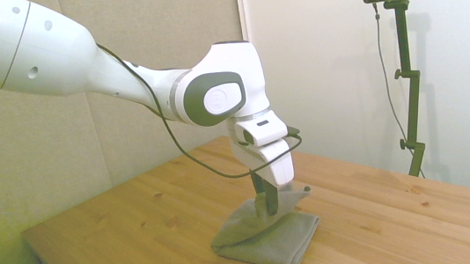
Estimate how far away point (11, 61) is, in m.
0.398
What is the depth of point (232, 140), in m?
0.729
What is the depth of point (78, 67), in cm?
42.4
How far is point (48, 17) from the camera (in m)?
0.401
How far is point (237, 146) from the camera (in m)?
0.717
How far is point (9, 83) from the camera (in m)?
0.390
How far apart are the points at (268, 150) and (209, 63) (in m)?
0.172
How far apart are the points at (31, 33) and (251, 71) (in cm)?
31.5
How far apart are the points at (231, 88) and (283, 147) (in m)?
0.134
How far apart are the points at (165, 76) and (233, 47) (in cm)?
13.2
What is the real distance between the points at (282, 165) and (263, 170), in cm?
5.4
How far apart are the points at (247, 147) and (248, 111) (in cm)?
9.5
